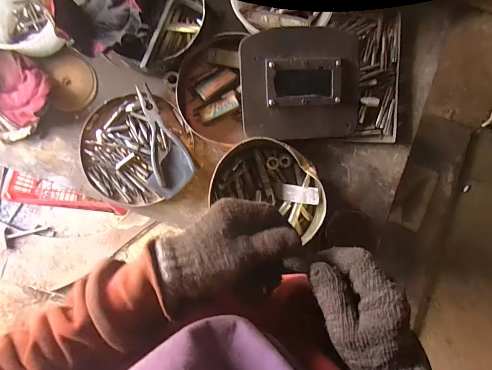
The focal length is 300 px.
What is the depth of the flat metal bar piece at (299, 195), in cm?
51.7
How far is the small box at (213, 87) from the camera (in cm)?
54.5
